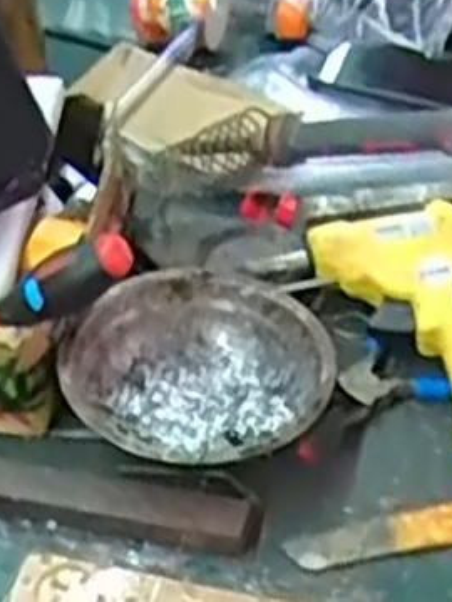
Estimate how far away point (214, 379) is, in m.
0.540
